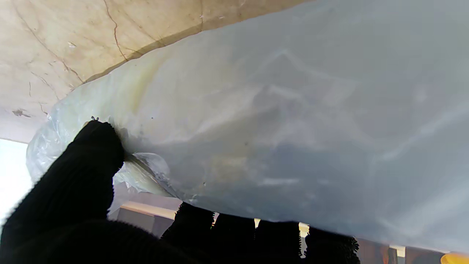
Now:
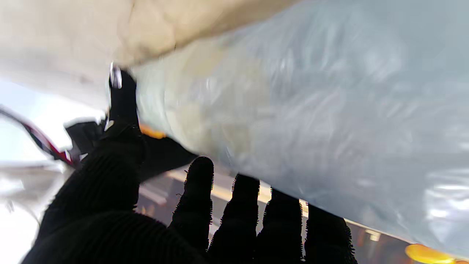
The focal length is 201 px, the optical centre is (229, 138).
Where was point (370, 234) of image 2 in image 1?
[395, 250]
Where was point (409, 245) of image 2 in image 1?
[442, 255]
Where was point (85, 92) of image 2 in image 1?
[29, 130]
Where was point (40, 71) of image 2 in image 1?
out of view
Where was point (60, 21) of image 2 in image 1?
out of view
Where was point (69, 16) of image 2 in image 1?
out of view
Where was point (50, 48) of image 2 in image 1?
out of view
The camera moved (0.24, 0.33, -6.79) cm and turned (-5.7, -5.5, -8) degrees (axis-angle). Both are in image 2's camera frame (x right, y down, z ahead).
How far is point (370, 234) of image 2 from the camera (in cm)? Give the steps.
Match in image 1: (395, 250)
Lens distortion: small
Without the rotation = (395, 250) rotated by (5.7, 5.5, 8) degrees = (402, 256)
Disparity in x = 402 - 370 = 32 px
Pixels from centre = 402 - 229 = 173 px
Depth = (focal length · move right - pixels from centre · move ahead) / disparity = (201 · 0.24 - 173 · (-6.79)) / 32 = (48.24 - (-1174.67)) / 32 = 1222.91 / 32 = 38.2 cm
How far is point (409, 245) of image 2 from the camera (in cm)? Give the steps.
Match in image 1: (442, 255)
Lens distortion: too large to triangulate
Depth ≈ 34.2 cm
